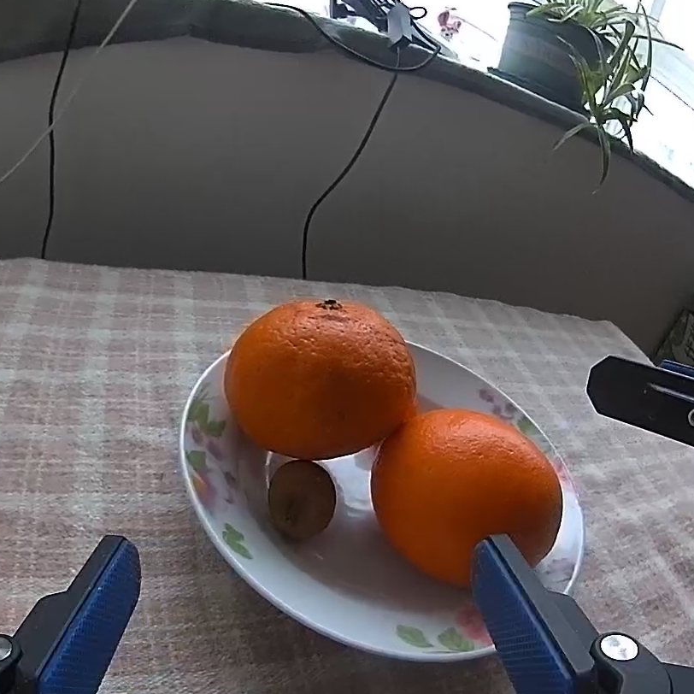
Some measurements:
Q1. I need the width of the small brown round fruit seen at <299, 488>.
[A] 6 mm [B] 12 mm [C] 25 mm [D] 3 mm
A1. C

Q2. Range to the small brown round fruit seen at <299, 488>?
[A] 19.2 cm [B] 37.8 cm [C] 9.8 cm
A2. A

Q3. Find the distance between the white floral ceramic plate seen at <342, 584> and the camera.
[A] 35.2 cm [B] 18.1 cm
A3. B

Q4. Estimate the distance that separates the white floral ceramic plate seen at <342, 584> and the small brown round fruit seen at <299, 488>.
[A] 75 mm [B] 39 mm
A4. B

